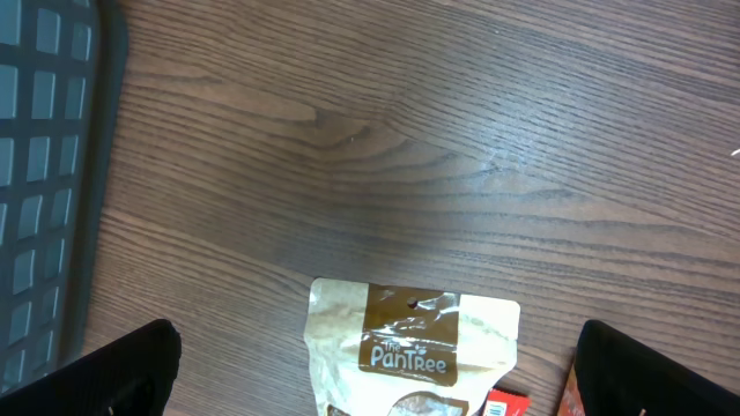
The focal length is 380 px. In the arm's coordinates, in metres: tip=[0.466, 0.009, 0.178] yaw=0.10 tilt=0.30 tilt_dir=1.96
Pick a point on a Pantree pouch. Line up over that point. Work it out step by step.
Pantree pouch: at (412, 347)
Going straight down, the gripper lands at: (392, 214)
Error right in the image ≈ 0.016 m
Error up in the image ≈ -0.094 m
Image right, in the arm's axes = (cos(yaw), sin(yaw)) = (cos(0.10), sin(0.10)) = (0.995, 0.100)
Image up, in the arm's axes = (-sin(yaw), cos(yaw)) = (-0.100, 0.995)
Move = error right × image right + error up × image up = 0.016 × (0.995, 0.100) + (-0.094) × (-0.100, 0.995) = (0.025, -0.092) m
New position = tip + move = (0.466, 0.009) + (0.025, -0.092) = (0.491, -0.083) m
Length of the move = √(0.025² + (-0.092)²) = 0.095 m
Lined up already (within 0.02 m)? 0.095 ≥ 0.02, so no
